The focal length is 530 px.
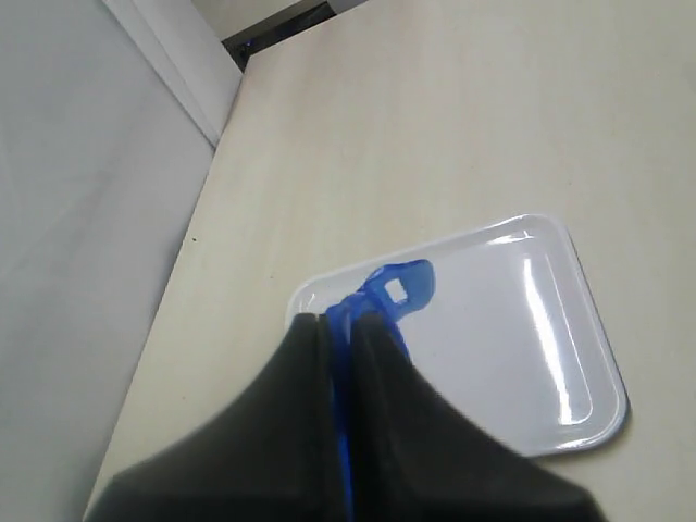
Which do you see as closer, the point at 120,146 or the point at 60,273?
the point at 60,273

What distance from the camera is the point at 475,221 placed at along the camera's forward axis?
0.48 meters

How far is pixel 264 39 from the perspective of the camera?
1.07 metres

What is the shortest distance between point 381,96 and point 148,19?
343 millimetres

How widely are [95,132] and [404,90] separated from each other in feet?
1.21

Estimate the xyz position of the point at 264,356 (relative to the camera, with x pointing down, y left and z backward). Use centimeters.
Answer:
(11.4, 7.7, -51.1)

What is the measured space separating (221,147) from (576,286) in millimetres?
576

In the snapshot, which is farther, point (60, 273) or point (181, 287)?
point (181, 287)

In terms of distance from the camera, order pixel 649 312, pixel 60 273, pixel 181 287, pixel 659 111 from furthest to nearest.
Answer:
pixel 181 287, pixel 60 273, pixel 659 111, pixel 649 312

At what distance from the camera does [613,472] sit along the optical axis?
318 mm

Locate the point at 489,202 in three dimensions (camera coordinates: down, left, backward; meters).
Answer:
(-0.031, -0.131, -0.487)

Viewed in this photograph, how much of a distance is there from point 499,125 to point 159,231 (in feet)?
1.41

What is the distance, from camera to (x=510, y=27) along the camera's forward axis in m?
0.63

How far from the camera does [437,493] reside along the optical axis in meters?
0.06

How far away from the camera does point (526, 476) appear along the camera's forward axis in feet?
0.20

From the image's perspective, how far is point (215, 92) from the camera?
2.775ft

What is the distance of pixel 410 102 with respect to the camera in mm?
640

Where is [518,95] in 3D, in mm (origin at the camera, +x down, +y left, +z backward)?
(-146, -177, -554)

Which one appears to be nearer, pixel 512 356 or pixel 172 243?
pixel 512 356

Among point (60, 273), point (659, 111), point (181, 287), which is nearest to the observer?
point (659, 111)

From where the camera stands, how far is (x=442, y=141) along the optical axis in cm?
57.0

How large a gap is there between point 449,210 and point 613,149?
0.15 m

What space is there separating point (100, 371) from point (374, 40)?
1.825 ft
